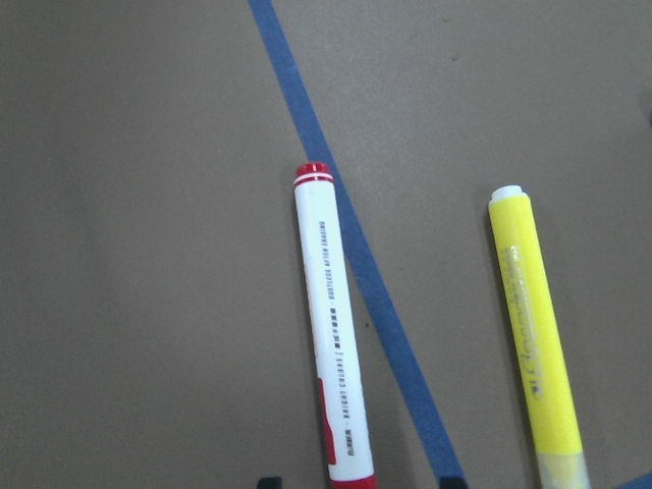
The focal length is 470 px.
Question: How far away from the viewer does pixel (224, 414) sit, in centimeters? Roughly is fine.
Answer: approximately 17 centimeters

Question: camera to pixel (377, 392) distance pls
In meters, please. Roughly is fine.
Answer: approximately 0.18 meters

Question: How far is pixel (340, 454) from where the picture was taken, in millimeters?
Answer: approximately 157 millimeters

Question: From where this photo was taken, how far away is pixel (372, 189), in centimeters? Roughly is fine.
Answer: approximately 20 centimeters

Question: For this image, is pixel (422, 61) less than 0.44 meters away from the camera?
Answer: yes

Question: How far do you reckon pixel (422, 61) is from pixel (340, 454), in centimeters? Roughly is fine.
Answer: approximately 17 centimeters

